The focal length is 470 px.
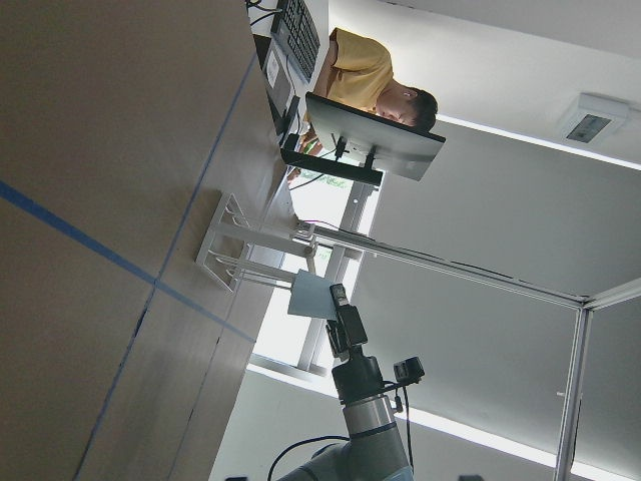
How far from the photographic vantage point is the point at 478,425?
240.2 cm

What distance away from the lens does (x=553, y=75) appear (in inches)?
89.92

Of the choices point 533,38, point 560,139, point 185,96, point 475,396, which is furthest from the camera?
point 560,139

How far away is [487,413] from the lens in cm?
241.4

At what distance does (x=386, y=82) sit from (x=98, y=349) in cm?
178.2

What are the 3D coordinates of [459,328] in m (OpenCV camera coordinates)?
(0.754, 0.464, 2.543)

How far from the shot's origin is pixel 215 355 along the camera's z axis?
1.011 meters

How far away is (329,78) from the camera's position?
1.968 metres

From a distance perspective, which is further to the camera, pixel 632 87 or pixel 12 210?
pixel 632 87

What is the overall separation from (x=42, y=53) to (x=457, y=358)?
2472 millimetres

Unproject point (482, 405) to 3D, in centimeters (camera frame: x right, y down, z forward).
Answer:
(84.0, 84.5, 242.6)

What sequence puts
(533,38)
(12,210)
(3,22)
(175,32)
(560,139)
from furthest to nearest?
(560,139) > (533,38) > (175,32) > (12,210) > (3,22)

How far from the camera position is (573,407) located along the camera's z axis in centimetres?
128.7

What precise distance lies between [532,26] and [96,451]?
7.551 ft

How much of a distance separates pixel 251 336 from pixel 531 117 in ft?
7.075

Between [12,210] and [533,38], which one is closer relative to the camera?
[12,210]

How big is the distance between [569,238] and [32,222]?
9.269ft

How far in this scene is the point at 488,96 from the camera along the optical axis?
2.582 m

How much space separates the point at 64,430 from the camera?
50.7 cm

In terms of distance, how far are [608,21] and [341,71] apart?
1230 mm

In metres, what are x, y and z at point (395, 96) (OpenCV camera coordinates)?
(0.321, -0.636, 2.024)

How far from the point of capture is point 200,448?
43.64 inches
